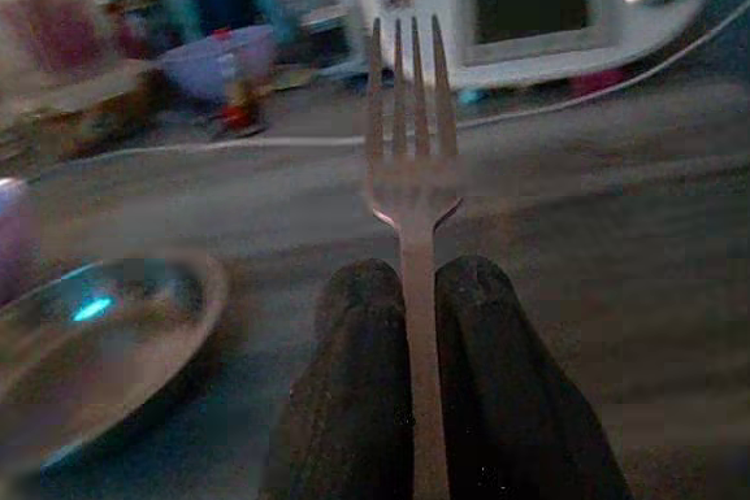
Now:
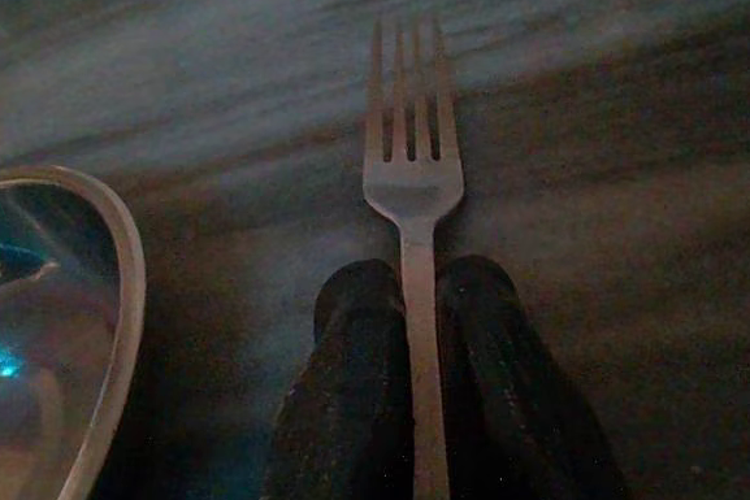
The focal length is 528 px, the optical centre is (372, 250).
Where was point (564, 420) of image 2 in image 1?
on the gripper
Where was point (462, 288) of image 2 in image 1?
on the gripper
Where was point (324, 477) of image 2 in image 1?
on the gripper
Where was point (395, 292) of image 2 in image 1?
on the gripper
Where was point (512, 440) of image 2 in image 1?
on the gripper
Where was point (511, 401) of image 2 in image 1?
on the gripper
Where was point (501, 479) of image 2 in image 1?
on the gripper
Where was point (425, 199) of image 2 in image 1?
moved
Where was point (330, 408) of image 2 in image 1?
on the gripper
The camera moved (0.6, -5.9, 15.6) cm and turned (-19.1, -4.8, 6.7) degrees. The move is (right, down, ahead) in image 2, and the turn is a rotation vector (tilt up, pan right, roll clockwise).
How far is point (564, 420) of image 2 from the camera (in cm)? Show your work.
In image 1: it moves with the camera, so can't triangulate
Depth ≈ 6.5 cm
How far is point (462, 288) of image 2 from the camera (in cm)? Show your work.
In image 1: it moves with the camera, so can't triangulate
Depth ≈ 9.2 cm
